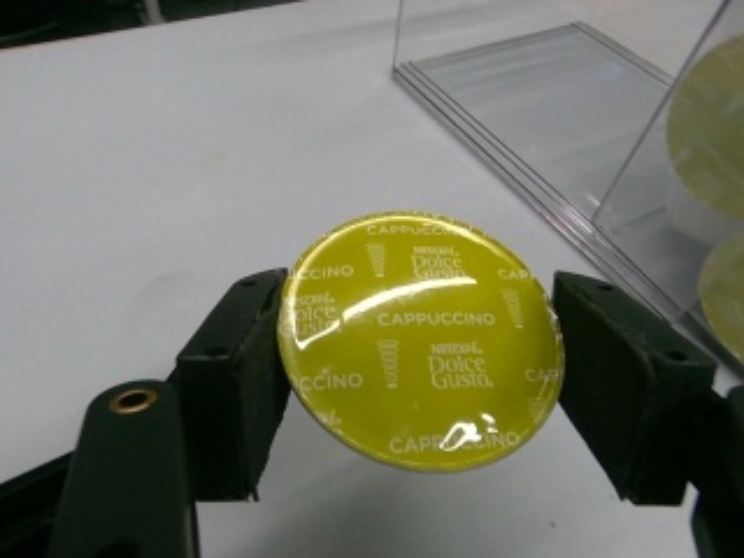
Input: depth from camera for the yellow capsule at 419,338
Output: Close to 9.1 centimeters.
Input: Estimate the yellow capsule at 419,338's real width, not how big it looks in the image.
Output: The yellow capsule at 419,338: about 5.1 centimeters.
